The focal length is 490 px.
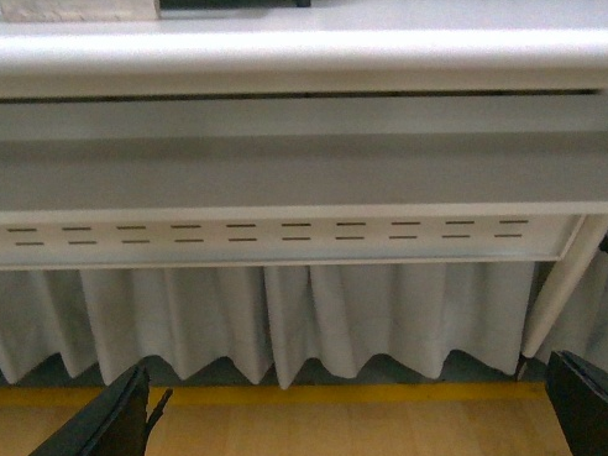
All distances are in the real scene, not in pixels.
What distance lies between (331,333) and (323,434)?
18.4 centimetres

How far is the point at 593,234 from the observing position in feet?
2.428

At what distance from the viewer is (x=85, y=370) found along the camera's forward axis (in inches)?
40.36

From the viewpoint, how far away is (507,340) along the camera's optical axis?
92.5 centimetres

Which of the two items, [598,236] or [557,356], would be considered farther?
[598,236]

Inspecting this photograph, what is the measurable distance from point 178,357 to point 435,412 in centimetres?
49.7

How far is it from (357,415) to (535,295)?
1.325 ft

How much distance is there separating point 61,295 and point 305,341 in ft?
1.555

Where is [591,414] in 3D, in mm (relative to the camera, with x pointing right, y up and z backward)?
(50, -33, -85)

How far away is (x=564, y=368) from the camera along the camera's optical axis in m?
0.094

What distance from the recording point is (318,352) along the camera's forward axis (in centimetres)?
96.9

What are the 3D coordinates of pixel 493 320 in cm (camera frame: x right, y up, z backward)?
(36.2, -17.8, -93.9)

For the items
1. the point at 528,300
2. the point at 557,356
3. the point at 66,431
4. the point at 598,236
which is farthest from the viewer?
the point at 528,300

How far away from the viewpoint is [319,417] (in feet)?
2.962

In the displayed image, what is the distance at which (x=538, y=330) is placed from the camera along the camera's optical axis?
907mm

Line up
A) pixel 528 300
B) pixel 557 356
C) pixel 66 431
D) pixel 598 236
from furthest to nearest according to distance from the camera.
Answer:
pixel 528 300 > pixel 598 236 > pixel 557 356 > pixel 66 431

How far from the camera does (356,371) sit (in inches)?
37.31

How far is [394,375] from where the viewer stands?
1000 millimetres

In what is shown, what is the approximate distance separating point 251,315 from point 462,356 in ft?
1.539

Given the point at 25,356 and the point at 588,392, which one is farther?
the point at 25,356

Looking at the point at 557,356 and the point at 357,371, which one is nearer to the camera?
the point at 557,356

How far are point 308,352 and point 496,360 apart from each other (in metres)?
0.360

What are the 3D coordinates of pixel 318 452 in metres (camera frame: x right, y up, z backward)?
(0.025, -0.396, -0.842)
